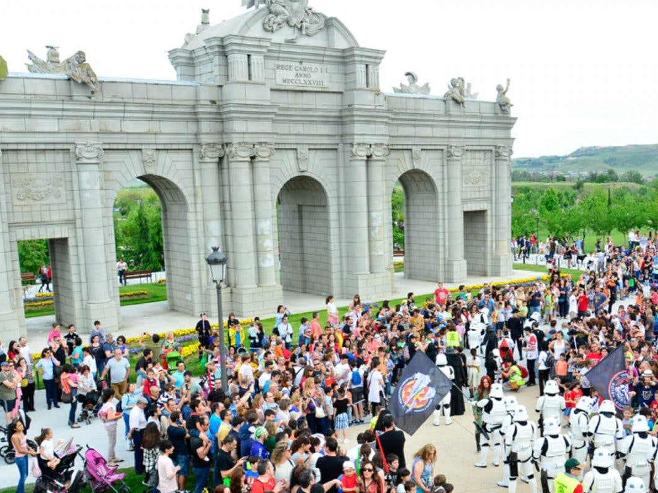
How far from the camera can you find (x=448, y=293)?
98.0ft

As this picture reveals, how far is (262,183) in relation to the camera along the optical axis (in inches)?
1113

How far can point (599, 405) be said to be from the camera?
45.7ft

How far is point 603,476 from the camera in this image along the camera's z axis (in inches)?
425

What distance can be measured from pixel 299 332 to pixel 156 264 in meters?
28.6

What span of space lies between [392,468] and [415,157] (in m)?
24.0

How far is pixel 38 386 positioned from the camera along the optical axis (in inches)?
805

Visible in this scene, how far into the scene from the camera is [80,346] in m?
19.2

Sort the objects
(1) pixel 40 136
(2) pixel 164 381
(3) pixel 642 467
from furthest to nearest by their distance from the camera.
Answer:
(1) pixel 40 136 → (2) pixel 164 381 → (3) pixel 642 467

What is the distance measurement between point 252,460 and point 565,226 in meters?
52.1

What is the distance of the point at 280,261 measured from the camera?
36240mm

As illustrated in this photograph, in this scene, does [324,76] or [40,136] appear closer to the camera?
[40,136]

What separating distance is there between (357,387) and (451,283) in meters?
19.1

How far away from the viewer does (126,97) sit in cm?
2578

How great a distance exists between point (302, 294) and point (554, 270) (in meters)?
12.0

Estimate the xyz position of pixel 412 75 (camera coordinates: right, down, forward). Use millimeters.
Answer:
(4370, -8910, 35894)

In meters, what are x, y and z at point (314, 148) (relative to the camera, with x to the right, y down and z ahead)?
(-0.62, -4.29, 30.36)

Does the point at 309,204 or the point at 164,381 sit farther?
the point at 309,204

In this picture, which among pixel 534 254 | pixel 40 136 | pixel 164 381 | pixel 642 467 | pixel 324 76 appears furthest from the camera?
pixel 534 254

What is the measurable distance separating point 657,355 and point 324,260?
17105 mm

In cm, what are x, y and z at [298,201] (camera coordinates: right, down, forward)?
(-149, -216, 3347)

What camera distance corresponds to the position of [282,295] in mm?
30637

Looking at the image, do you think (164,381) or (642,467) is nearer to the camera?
(642,467)
